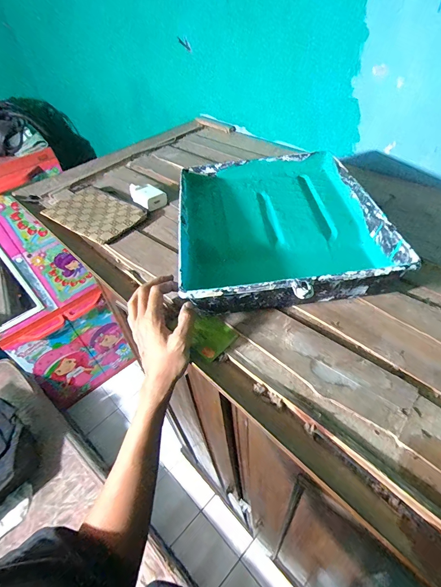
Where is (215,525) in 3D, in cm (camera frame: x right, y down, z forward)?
(-2.4, 133.4, 183.4)

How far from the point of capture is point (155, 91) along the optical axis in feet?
3.51

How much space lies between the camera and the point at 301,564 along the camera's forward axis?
1.56 meters

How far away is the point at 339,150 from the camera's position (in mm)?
712

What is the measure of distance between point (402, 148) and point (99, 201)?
63.0 centimetres

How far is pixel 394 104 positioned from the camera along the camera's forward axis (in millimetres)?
589

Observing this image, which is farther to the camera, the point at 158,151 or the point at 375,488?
the point at 158,151

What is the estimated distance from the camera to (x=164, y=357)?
38.0 centimetres

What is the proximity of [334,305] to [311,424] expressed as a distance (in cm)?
16.6

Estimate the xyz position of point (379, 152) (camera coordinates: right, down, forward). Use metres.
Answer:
(0.333, -0.296, 0.655)

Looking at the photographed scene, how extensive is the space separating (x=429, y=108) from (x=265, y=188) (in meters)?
0.32

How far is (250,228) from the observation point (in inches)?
20.88

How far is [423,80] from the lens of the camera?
538 mm

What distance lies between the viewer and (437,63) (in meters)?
0.51

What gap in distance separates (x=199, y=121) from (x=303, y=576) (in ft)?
6.67

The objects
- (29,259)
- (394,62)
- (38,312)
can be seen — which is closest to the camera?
(394,62)

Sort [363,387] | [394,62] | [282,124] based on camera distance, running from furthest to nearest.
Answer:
1. [282,124]
2. [394,62]
3. [363,387]

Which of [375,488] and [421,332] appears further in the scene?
[421,332]

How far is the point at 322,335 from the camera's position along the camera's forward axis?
15.57 inches

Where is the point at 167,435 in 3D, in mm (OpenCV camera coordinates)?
(-341, 923, 2079)

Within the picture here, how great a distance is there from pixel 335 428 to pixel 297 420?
41 millimetres

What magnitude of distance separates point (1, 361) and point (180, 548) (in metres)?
1.52

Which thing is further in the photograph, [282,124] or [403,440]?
[282,124]
